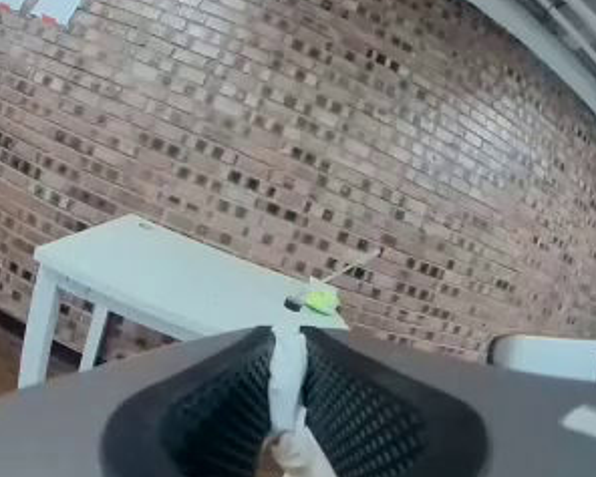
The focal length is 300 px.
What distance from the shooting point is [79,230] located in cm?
102.3

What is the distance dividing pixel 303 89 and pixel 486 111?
0.965 metres

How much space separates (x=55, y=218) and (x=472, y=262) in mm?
1874

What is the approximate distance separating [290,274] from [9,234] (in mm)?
1181

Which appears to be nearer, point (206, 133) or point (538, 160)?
point (206, 133)

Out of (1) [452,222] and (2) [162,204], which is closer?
(2) [162,204]

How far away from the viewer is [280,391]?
0.358ft

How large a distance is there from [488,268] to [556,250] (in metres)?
0.629

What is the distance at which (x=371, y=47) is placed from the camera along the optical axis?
3.688ft

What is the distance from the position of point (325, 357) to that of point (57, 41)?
1466mm

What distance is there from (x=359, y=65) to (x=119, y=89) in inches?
38.81

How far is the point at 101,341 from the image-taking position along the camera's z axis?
1.118m

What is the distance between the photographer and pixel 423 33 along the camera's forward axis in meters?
1.163

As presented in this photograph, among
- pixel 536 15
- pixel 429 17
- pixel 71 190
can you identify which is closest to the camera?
pixel 71 190

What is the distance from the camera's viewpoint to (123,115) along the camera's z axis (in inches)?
38.39

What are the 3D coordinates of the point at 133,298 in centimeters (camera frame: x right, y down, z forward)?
(-31.2, 12.5, 54.6)

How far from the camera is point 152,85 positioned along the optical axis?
0.974 metres

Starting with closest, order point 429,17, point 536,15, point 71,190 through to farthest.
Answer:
1. point 71,190
2. point 429,17
3. point 536,15

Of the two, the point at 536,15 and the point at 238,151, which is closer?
the point at 238,151

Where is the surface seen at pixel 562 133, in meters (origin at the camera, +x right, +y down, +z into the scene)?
(1.658, -0.567, 1.470)

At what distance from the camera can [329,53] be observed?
1.093 m

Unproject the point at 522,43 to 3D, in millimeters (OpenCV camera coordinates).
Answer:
(1340, -1067, 1301)

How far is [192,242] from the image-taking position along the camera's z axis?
3.543 ft
